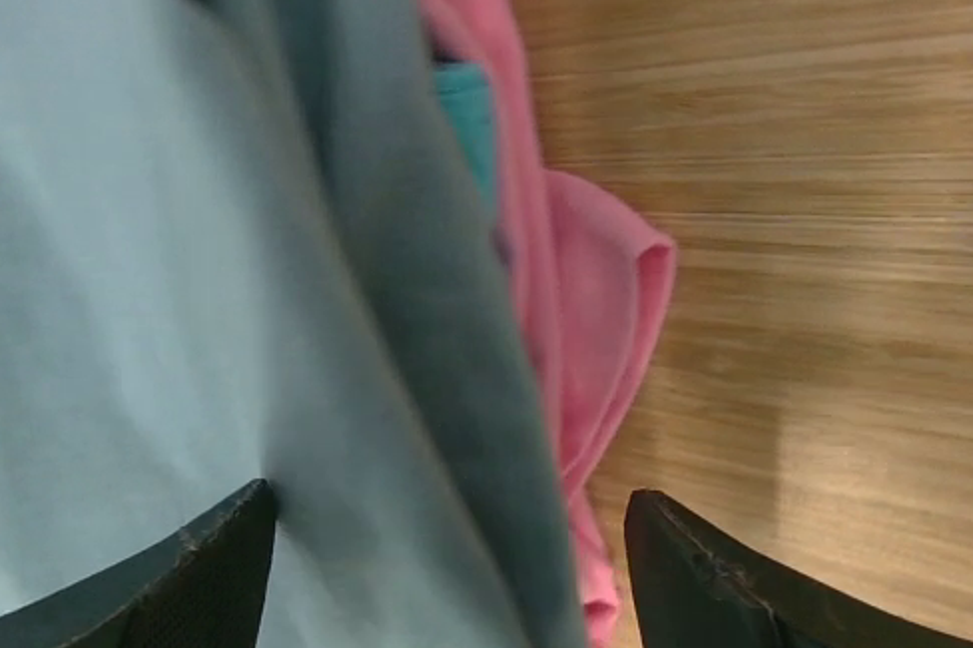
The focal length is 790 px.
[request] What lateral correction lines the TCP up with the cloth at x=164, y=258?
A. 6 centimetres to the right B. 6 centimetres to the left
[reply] B
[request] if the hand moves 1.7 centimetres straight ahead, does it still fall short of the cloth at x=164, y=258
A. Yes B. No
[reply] A
